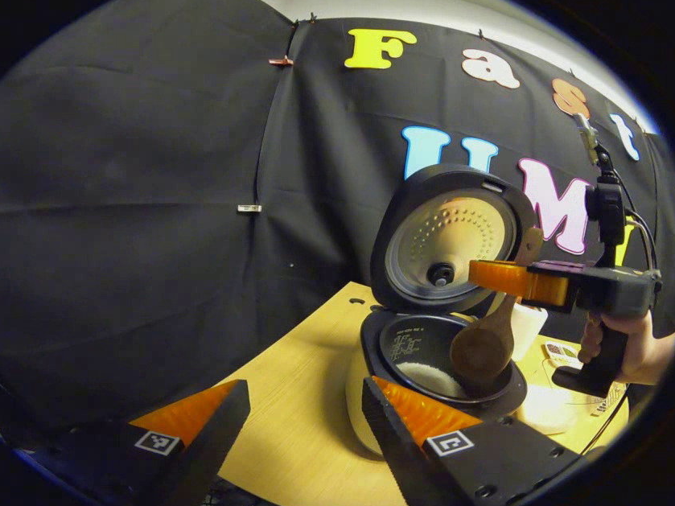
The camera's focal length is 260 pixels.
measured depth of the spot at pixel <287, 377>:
39.6 centimetres
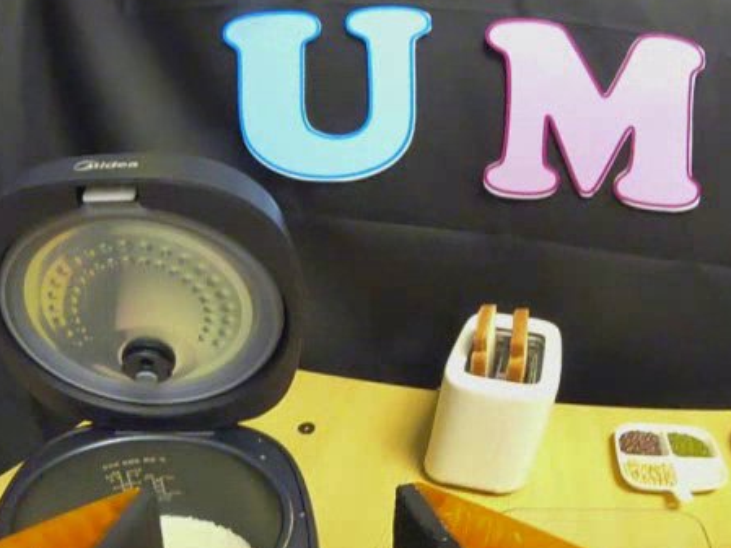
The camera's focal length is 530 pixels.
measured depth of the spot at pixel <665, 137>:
67.1 centimetres
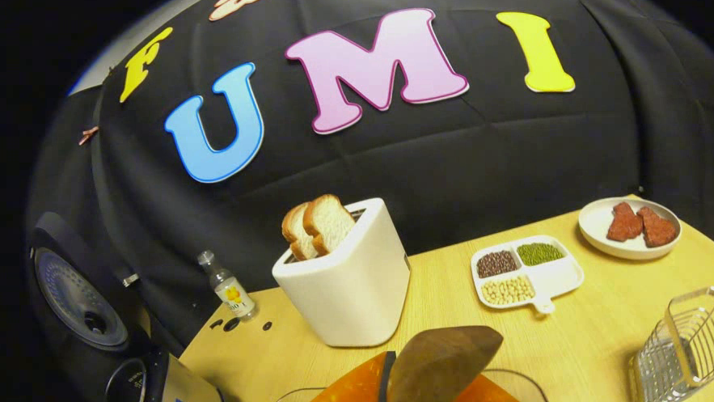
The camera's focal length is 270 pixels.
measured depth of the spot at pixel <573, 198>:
51.0 centimetres
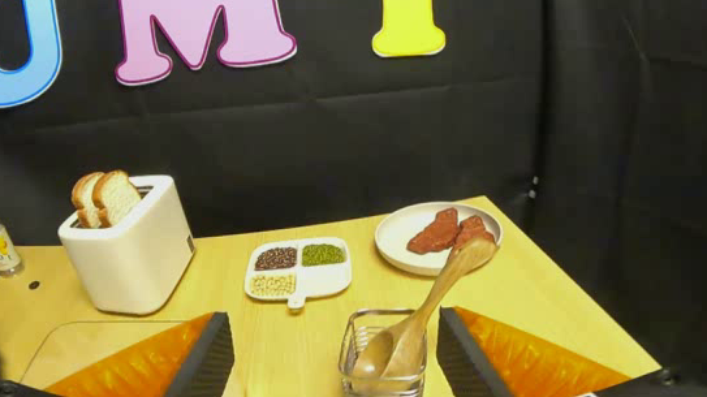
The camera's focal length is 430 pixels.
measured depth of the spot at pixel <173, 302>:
56.8 centimetres
